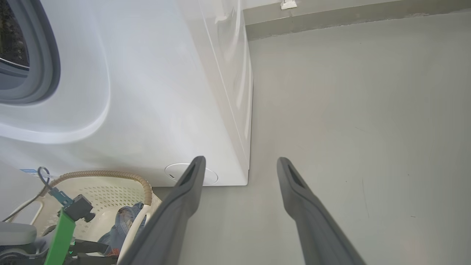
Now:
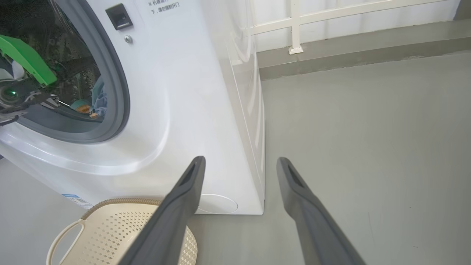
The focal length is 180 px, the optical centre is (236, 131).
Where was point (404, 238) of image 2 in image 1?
[402, 207]
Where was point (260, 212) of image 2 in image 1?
[244, 182]
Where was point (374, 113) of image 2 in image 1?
[373, 74]
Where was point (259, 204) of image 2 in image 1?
[242, 174]
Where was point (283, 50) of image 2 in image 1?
[274, 5]
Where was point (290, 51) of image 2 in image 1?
[283, 6]
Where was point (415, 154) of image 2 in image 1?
[417, 116]
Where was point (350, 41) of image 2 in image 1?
out of view
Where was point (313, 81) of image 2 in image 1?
[307, 41]
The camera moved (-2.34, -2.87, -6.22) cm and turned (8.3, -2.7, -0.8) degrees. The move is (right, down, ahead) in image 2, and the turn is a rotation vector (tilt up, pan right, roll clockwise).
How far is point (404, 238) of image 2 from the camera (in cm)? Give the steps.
Same point in image 1: (402, 207)
Lens distortion: too large to triangulate
Depth by eye ≈ 31.4 cm
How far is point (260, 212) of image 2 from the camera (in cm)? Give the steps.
Same point in image 1: (244, 182)
Lens distortion: small
Without the rotation = (244, 182) rotated by (-8.3, 2.7, 0.8) degrees = (252, 212)
Shift in x = 252 - 260 = -8 px, too small to triangulate
Depth by eye ≈ 37.3 cm
